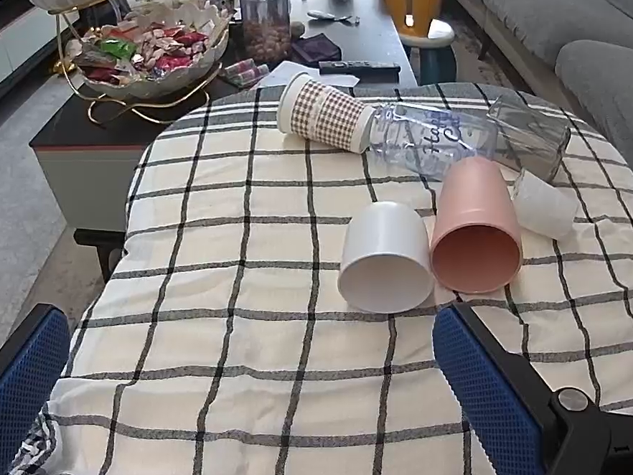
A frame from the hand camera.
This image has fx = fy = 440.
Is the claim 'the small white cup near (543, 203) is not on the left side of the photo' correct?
yes
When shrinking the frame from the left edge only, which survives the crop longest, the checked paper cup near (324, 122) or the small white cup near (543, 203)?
the small white cup
